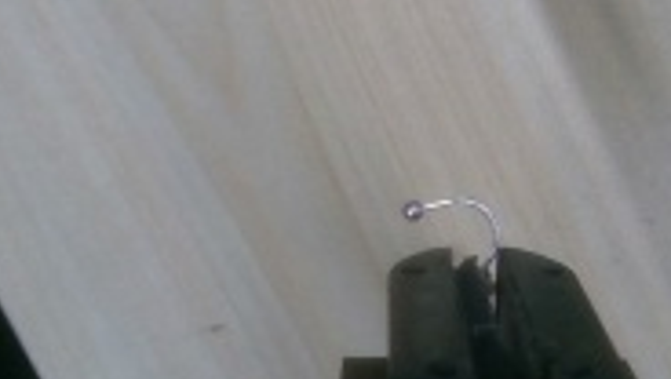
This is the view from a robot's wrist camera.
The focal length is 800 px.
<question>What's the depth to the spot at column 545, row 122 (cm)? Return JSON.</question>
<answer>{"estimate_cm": 14.5}</answer>
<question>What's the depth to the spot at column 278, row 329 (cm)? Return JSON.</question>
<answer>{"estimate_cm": 15.4}</answer>
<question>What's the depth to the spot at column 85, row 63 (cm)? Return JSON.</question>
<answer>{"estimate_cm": 15.6}</answer>
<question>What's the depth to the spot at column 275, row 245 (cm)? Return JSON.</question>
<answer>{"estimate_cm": 15.3}</answer>
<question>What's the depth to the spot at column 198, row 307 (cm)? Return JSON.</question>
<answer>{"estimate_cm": 15.6}</answer>
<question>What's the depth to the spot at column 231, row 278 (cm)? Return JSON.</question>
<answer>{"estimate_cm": 15.5}</answer>
